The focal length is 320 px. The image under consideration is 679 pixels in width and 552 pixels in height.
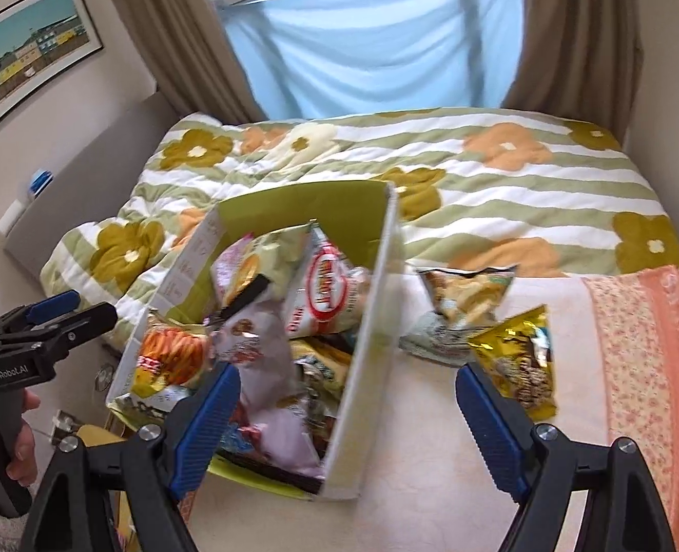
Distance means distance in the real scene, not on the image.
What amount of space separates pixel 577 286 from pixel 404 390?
0.268 m

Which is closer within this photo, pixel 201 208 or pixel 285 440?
pixel 285 440

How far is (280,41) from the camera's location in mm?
1185

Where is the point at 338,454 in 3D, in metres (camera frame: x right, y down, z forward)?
(-0.001, 0.112, 0.175)

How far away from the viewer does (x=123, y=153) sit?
1.063m

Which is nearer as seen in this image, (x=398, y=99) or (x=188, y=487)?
(x=188, y=487)

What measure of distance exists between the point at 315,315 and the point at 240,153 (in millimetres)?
1079

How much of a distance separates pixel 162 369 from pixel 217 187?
3.074 ft

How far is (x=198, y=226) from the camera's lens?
383 millimetres

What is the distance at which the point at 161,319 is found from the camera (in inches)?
10.82

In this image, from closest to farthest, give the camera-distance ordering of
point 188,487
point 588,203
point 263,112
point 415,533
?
point 188,487
point 415,533
point 588,203
point 263,112

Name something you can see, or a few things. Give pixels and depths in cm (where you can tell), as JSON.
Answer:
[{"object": "peach floral cloth", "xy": [653, 369]}, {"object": "red oval label", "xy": [326, 292], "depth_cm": 28.7}]

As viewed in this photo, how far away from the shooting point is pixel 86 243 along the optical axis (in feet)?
2.424

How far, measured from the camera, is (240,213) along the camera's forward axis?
1.337 ft

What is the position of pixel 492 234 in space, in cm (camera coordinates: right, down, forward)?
(33.4, -9.2, 62.4)

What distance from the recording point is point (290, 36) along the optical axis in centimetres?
115.8

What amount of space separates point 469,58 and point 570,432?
1434 mm

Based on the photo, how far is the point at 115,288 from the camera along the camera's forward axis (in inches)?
29.91
